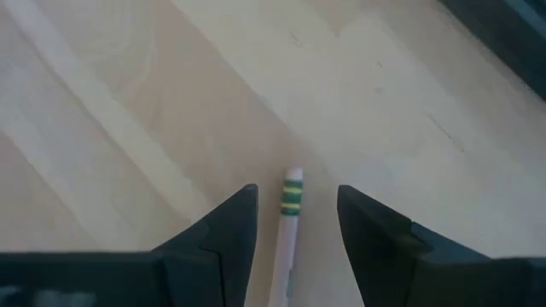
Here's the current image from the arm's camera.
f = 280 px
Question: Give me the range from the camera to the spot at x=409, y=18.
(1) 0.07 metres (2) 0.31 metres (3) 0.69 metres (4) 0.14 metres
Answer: 4

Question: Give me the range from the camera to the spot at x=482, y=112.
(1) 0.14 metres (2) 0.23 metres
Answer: 1

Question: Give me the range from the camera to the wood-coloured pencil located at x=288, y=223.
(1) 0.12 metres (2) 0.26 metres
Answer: 1

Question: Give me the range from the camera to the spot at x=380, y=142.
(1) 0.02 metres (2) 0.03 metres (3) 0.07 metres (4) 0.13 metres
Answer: 4

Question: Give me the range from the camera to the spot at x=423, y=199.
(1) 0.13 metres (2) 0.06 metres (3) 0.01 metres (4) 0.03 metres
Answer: 1

